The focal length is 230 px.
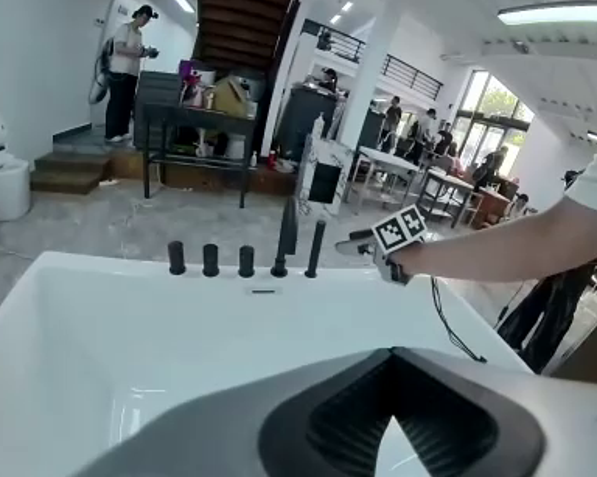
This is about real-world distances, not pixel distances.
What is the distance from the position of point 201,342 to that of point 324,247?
1611mm

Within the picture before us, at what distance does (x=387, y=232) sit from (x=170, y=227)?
1.953 meters

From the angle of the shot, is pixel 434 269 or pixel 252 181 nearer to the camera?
pixel 434 269

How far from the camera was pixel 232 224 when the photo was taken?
217.5cm

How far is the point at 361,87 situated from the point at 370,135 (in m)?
0.706

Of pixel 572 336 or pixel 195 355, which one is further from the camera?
pixel 572 336

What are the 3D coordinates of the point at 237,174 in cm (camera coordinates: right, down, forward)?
(-74.0, -73.8, 284.1)

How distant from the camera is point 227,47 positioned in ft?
11.264

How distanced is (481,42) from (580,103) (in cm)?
201.9

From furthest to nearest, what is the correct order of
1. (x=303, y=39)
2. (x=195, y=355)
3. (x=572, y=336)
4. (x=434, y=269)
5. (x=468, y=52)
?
(x=303, y=39)
(x=468, y=52)
(x=572, y=336)
(x=195, y=355)
(x=434, y=269)

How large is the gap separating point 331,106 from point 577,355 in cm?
326.6

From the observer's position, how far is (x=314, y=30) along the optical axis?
6.247 meters

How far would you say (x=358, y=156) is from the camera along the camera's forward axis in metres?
3.008

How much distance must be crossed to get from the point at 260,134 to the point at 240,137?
46.0 centimetres

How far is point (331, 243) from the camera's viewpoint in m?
2.197

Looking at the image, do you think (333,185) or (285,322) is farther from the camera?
(333,185)

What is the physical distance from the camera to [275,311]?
2.250 ft

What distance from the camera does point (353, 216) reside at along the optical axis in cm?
284.1

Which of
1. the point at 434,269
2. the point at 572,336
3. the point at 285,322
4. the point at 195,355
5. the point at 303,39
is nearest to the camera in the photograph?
the point at 434,269

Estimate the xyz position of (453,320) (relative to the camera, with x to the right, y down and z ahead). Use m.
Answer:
(0.515, 0.297, 0.664)

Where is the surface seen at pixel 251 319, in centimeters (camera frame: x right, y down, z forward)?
(-13.8, 22.1, 66.2)

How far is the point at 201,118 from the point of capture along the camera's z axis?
6.624 ft

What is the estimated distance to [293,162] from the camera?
290.7 cm
